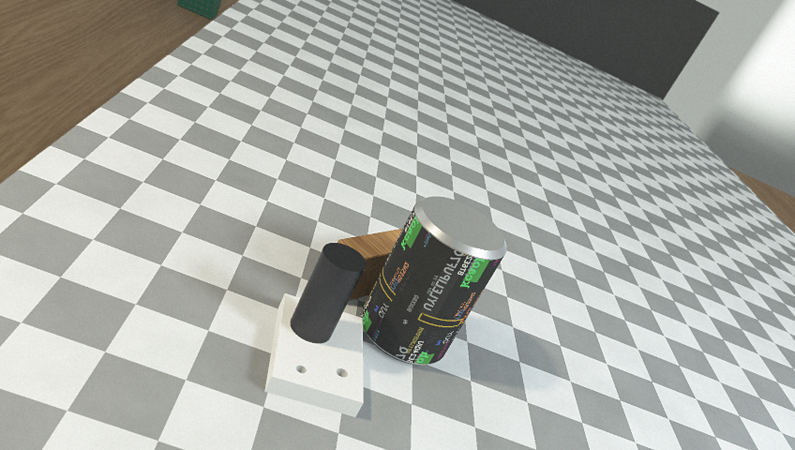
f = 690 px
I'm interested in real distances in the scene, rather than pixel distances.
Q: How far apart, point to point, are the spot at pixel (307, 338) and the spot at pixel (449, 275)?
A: About 10.6 cm.
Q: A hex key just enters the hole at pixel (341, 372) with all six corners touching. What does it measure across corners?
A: About 0.8 cm.
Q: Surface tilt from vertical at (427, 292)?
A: About 0°.
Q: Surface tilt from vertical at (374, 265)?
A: About 0°.
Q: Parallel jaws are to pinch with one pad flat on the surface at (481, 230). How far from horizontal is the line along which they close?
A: About 90°.
